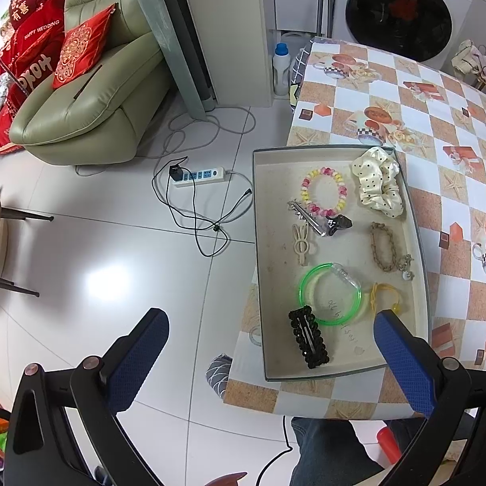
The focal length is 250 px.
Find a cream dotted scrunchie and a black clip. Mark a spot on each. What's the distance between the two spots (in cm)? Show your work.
Cream dotted scrunchie: at (378, 188), depth ≈ 28.7 cm
Black clip: at (308, 342), depth ≈ 26.9 cm
Difference in the image plane ≈ 20.6 cm
Depth difference = 28.7 - 26.9 = 1.8 cm
Total distance = √(difference in the image plane² + depth difference²) = √(20.6² + 1.8²) = 20.7 cm
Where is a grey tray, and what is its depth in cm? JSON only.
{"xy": [258, 222], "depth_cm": 30.6}
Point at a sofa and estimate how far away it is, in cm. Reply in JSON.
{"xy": [92, 103], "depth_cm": 54.2}
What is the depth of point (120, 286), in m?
0.893
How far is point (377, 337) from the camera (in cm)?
10.2
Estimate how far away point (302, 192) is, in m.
0.334
